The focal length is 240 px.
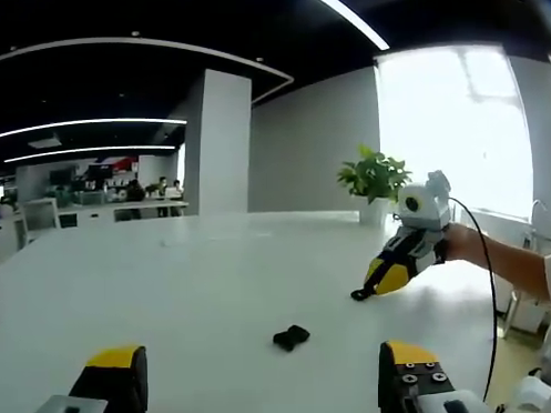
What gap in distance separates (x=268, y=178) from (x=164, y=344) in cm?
399.4

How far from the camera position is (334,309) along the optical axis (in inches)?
9.61

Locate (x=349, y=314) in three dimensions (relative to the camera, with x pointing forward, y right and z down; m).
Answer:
(0.231, 0.085, 0.116)

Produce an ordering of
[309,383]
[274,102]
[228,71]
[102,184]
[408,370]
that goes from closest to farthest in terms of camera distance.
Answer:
[408,370] < [309,383] < [228,71] < [274,102] < [102,184]

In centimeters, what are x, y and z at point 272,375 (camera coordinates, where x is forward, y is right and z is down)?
(13.6, 0.0, 12.0)

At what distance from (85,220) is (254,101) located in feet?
11.64

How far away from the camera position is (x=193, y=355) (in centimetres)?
15.0

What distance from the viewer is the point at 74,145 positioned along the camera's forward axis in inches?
153.00

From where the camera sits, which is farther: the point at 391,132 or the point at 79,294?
the point at 391,132

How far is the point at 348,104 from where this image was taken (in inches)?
109.60

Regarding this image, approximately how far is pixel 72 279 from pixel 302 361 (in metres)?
0.35

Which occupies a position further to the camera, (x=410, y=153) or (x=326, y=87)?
(x=326, y=87)

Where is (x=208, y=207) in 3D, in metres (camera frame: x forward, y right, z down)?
(3.495, -1.012, -0.003)

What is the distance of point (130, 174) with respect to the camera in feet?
15.64

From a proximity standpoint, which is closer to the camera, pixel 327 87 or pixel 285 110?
pixel 327 87

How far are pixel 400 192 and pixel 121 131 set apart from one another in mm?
5986

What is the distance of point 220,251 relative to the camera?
0.47 meters

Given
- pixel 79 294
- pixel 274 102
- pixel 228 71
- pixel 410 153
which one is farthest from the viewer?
pixel 274 102

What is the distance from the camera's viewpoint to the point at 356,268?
1.296 ft

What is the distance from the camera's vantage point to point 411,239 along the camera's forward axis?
312mm

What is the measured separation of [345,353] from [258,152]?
4.31 meters

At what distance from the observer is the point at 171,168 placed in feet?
17.01

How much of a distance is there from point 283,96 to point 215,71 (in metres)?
1.20
